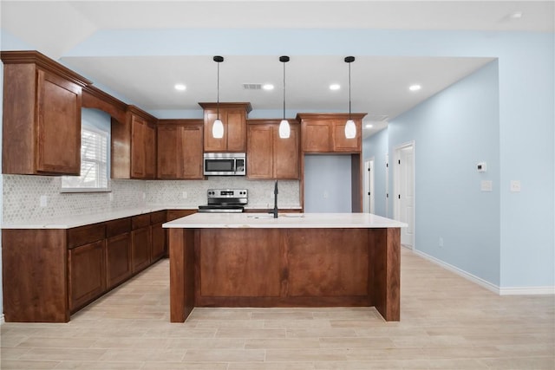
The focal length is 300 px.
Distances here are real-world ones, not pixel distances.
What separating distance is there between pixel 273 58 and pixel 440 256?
12.2 ft

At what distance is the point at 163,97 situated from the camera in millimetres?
4801

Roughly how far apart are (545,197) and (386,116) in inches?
125

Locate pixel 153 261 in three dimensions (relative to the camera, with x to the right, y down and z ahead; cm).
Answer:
(-189, 116, 459)

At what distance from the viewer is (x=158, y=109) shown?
5.62 m

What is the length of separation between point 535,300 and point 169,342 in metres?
3.66

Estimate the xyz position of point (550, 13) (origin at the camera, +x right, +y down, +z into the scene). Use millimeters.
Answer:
(2736, -1723, 3018)

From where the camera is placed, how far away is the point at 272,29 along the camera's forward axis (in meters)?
3.28

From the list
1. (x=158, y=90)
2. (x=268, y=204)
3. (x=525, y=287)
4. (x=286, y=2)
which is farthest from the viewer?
(x=268, y=204)

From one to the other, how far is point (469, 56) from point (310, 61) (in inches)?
69.5

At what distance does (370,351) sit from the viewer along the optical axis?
7.23 ft

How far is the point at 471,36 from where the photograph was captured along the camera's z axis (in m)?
3.34

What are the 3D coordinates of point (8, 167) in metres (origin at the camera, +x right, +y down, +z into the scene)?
(-2.30, -0.15, 2.57)

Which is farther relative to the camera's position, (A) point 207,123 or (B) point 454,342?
(A) point 207,123

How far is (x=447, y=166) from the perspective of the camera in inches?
172

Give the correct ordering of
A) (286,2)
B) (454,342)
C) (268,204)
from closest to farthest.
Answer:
(454,342), (286,2), (268,204)

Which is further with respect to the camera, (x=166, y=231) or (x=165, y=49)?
(x=166, y=231)

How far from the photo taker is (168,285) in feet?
12.2

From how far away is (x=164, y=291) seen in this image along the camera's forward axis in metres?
3.47

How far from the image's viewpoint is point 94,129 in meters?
4.08

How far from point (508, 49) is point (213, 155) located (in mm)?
4236

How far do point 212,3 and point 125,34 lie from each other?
1130 mm

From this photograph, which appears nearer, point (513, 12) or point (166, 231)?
point (513, 12)
